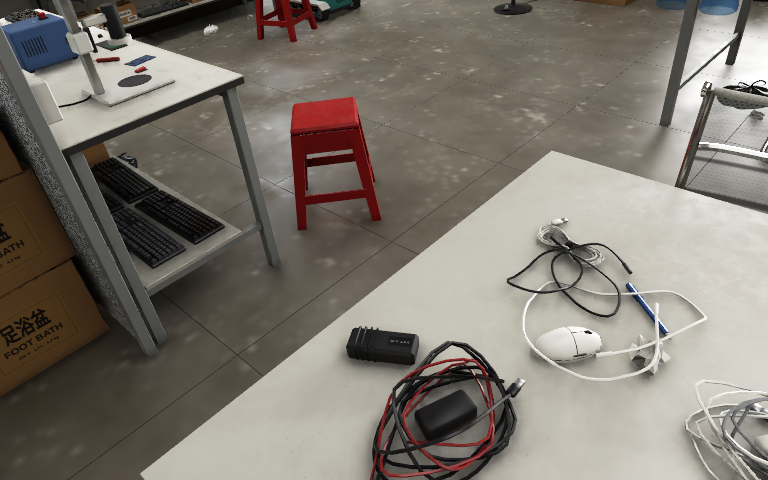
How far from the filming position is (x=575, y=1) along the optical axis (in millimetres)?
4904

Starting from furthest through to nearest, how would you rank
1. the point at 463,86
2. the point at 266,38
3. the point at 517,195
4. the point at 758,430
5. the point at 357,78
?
the point at 266,38 → the point at 357,78 → the point at 463,86 → the point at 517,195 → the point at 758,430

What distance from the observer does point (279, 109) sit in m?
3.617

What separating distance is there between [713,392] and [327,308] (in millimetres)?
1454

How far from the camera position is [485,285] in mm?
1065

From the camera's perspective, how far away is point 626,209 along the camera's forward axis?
1.216 metres

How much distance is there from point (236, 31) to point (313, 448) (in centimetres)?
493.4

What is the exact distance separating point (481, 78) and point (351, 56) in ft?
3.604

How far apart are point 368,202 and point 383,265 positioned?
342mm

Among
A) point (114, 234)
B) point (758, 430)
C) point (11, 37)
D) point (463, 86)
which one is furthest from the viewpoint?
point (463, 86)

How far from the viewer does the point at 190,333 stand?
6.795 ft

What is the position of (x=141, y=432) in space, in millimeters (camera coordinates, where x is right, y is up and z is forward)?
(-746, -592, 1745)

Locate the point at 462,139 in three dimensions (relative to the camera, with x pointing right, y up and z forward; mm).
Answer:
(426, 545, 3078)

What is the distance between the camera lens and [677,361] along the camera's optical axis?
88.7 centimetres

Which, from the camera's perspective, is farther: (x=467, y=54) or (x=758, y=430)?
(x=467, y=54)

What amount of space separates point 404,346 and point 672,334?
1.356 feet

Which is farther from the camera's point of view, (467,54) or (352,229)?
(467,54)

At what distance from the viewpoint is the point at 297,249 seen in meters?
2.420

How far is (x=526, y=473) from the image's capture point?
2.502ft

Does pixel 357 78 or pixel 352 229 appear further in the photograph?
pixel 357 78

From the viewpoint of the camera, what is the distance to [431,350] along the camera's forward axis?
3.115ft

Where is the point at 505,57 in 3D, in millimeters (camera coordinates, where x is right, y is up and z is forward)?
(855, 1285, 3993)

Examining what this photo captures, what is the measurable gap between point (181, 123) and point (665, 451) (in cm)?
341.7
